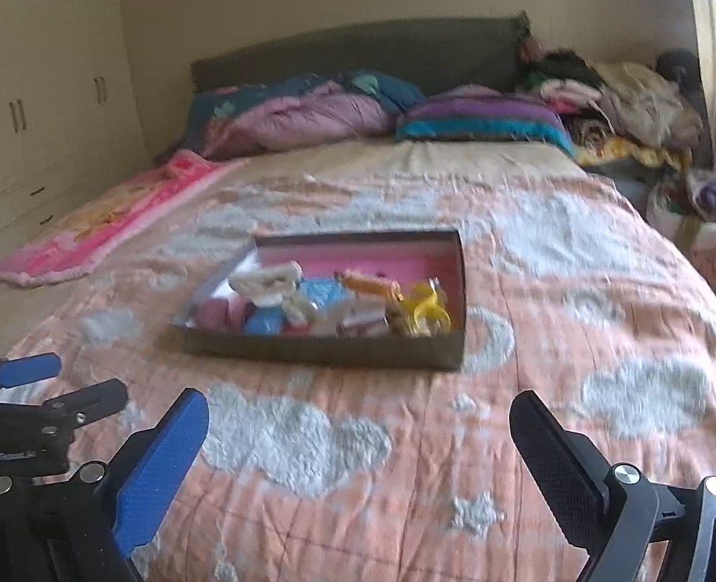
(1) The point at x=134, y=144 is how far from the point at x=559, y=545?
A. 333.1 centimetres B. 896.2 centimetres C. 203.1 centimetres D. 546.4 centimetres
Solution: A
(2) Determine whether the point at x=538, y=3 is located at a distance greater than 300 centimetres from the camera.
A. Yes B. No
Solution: B
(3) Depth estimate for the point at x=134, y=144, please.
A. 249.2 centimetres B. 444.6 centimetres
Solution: A
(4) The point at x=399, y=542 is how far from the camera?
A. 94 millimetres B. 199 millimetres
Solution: B
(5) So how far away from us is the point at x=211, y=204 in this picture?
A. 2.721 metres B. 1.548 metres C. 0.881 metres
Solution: C
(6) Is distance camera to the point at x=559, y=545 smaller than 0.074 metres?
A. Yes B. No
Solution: B
